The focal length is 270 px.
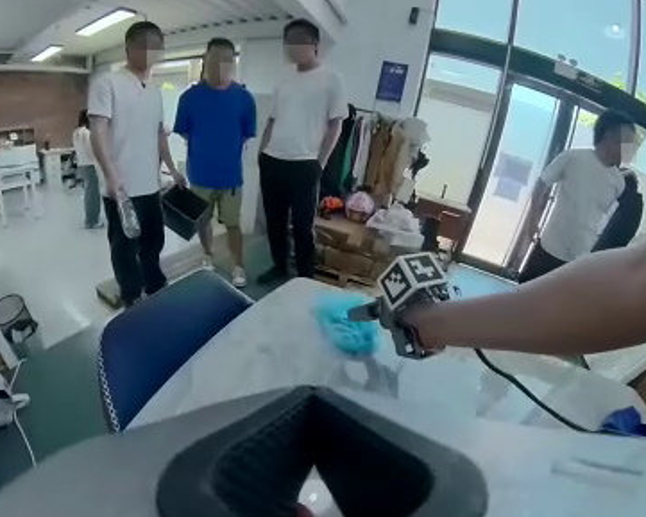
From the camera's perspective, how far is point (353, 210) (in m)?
2.33

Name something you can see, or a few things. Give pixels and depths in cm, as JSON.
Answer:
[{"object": "small blue wall sign", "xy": [394, 81], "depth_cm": 259.3}]

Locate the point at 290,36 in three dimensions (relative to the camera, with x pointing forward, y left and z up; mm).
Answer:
(1262, 167, 1254)

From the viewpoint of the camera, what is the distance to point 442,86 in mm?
2666

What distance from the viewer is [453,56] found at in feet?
8.07

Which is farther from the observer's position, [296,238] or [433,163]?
[433,163]

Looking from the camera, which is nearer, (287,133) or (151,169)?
(151,169)

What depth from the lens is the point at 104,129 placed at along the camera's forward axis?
90.5 centimetres

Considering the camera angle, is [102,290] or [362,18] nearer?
[102,290]

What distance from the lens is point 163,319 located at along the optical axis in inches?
16.72

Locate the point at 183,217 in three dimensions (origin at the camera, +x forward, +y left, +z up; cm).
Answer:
(149.9, 83.9, 24.9)

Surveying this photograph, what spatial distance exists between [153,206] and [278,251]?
0.94 metres

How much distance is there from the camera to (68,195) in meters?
3.33

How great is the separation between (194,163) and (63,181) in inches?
179.62

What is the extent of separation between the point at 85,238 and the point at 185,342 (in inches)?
120.55

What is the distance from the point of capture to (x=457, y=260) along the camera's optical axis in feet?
10.81

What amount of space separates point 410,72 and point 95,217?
3951 mm

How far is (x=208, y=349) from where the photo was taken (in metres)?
0.46
